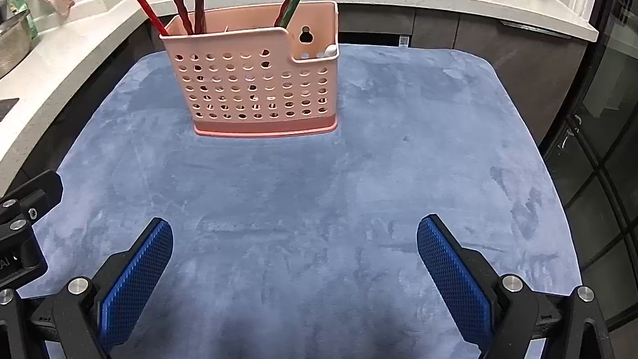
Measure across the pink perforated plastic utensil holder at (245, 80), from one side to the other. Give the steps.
Actual size ≈ 15.8 cm
Edge pixels: (248, 6), (256, 137)
Apparent size = √((256 − 248)² + (137 − 6)²) = 131 px
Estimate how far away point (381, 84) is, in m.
0.43
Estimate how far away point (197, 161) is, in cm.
35.6
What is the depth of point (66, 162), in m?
0.37
